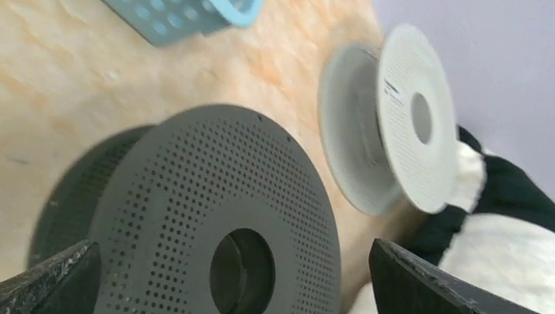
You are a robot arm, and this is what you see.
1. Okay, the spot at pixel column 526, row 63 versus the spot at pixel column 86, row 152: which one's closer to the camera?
The spot at pixel column 86, row 152 is the nearer one.
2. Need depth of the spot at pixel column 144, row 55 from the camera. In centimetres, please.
It's 30.2 centimetres away.
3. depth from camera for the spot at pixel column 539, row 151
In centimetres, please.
It's about 62.9 centimetres away.
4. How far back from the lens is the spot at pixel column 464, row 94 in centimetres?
Its depth is about 63.5 centimetres.
